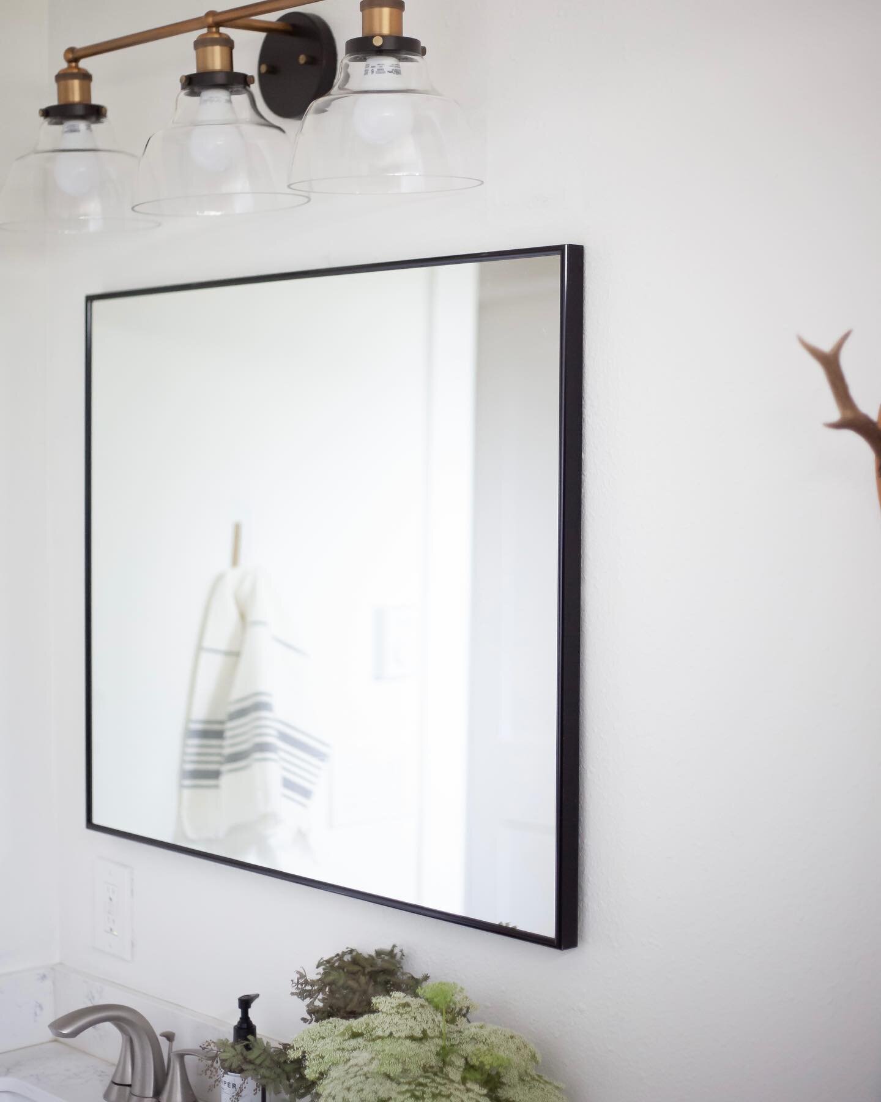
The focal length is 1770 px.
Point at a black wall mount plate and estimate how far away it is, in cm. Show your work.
Position in the image: (297, 65)
Endpoints: (280, 116), (314, 16)
Size in pixels = sqrt((314 - 280)^2 + (116 - 16)^2) = 106 px
Actual size ≈ 10.9 cm
Distance = focal length * actual size / size in pixels = 1770 * 10.9 / 106 = 182.0 cm
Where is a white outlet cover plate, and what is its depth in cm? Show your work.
Position in the image: (112, 908)
Endpoints: (110, 861), (115, 955)
Size in pixels = sqrt((115 - 110)^2 + (955 - 861)^2) = 94 px
Actual size ≈ 11.2 cm
Distance = focal length * actual size / size in pixels = 1770 * 11.2 / 94 = 210.9 cm
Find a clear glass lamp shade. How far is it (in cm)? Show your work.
Position in the image: (385, 133)
Endpoints: (298, 136), (470, 131)
Size in pixels = sqrt((470 - 298)^2 + (136 - 131)^2) = 172 px
Actual size ≈ 14.9 cm
Distance = focal length * actual size / size in pixels = 1770 * 14.9 / 172 = 153.3 cm
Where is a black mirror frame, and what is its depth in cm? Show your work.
Position in the image: (564, 592)
Endpoints: (421, 261), (476, 928)
Size in pixels = sqrt((476 - 421)^2 + (928 - 261)^2) = 669 px
Actual size ≈ 62.0 cm
Distance = focal length * actual size / size in pixels = 1770 * 62.0 / 669 = 164.0 cm
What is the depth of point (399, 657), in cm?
177.7
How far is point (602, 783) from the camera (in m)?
1.646
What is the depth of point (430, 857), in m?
1.747
